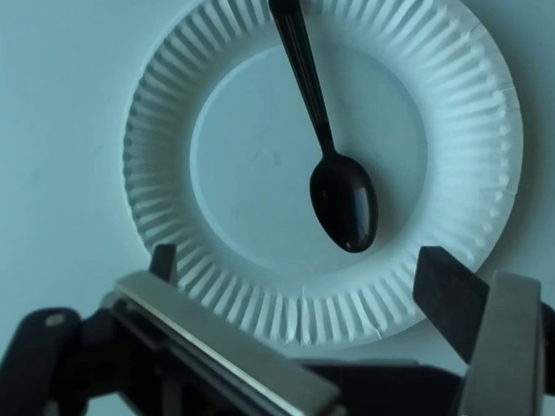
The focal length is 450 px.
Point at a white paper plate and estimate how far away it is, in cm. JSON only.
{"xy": [223, 149], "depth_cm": 27.7}
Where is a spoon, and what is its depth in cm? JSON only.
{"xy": [342, 193], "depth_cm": 25.7}
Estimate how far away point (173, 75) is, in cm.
26.8
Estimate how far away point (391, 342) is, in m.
0.274
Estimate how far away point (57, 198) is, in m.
0.298
